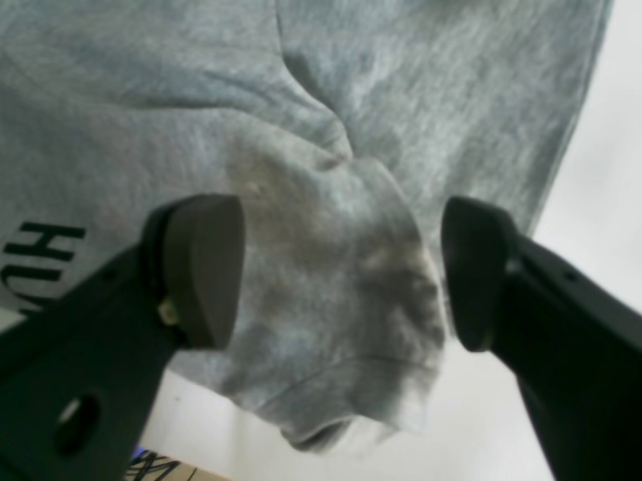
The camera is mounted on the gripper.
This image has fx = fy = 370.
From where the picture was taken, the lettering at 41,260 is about 7.2 inches away.
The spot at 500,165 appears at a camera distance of 6.6 inches.
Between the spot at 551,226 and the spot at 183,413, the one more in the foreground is the spot at 551,226.
